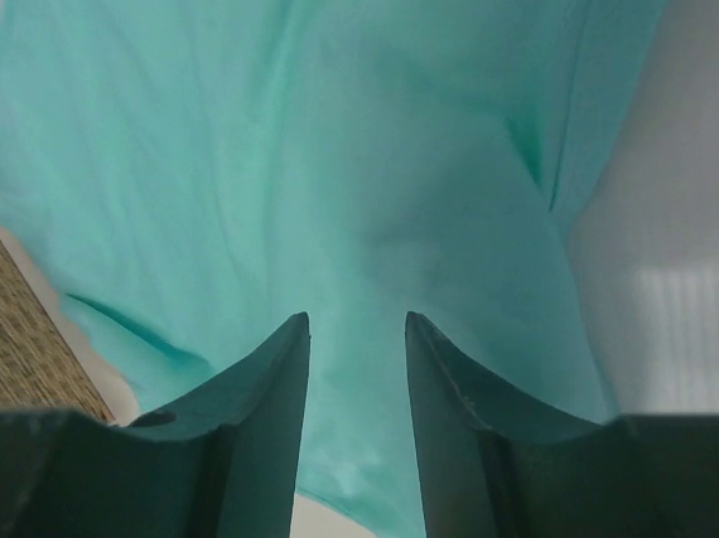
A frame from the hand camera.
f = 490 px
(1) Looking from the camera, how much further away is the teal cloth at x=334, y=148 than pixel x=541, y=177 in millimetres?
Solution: 34
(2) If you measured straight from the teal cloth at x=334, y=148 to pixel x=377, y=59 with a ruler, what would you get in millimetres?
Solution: 36
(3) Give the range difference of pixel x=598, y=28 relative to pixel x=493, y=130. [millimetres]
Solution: -24
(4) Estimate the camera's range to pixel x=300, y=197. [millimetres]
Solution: 194
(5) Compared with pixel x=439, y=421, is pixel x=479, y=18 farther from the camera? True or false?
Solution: true
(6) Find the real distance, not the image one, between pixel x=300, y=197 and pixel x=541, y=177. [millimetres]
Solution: 94
